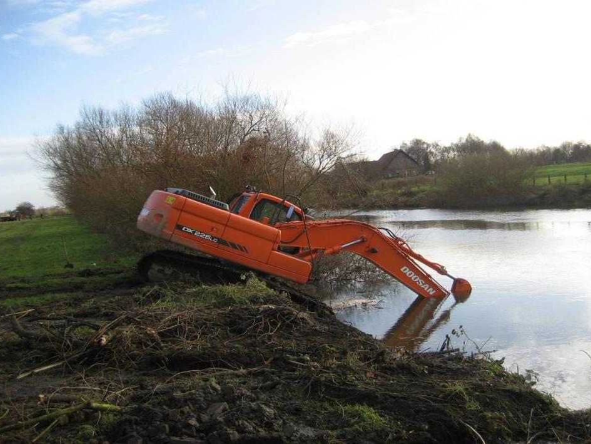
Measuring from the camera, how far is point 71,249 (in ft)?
74.2

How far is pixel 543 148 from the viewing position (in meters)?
67.5

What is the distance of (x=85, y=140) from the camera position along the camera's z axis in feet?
127

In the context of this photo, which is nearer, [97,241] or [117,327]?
[117,327]

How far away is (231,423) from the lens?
4.51 meters

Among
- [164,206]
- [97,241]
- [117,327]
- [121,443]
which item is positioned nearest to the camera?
[121,443]

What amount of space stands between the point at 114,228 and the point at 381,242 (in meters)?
13.9

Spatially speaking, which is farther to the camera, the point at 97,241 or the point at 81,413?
the point at 97,241

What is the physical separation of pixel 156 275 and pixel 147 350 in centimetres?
513

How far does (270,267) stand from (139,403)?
531 cm

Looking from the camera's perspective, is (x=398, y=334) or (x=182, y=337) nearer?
(x=182, y=337)

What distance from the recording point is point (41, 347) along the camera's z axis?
21.2ft

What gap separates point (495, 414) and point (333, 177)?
12.7 metres

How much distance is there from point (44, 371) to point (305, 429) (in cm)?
292

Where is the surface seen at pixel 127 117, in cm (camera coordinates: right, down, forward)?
(-999, -620, 3435)

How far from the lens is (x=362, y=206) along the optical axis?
57.1 ft

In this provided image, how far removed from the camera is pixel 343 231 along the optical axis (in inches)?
437

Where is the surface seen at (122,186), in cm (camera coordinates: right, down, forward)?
(-567, -117, 1899)

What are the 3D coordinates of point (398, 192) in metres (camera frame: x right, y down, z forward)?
(6.13, -1.76, 34.82)

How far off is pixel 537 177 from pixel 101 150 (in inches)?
1233

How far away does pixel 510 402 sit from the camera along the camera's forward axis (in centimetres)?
553

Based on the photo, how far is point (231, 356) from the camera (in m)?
6.25

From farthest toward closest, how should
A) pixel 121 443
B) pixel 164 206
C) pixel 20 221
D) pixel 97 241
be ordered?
1. pixel 20 221
2. pixel 97 241
3. pixel 164 206
4. pixel 121 443
